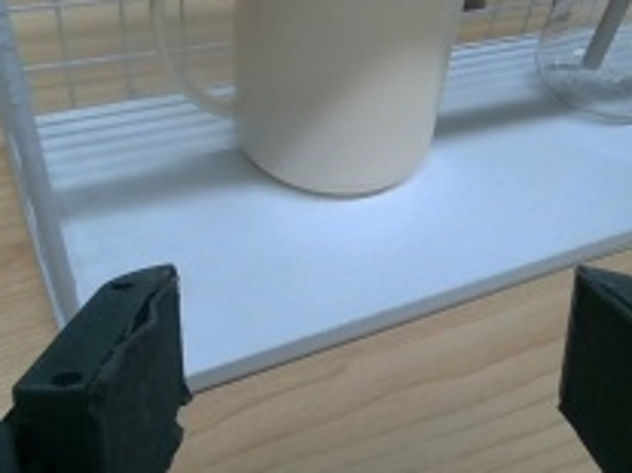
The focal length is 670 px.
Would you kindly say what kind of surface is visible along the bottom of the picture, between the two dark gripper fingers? A light wood-grain surface
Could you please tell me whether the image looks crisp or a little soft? The image looks a little soft and lacks fine detail.
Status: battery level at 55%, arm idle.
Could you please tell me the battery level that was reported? The reported battery level is 55%.
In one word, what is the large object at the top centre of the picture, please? Mug
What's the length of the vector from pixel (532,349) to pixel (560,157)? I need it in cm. roughly 10.4 centimeters
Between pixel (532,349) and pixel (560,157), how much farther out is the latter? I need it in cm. roughly 6.2 centimeters
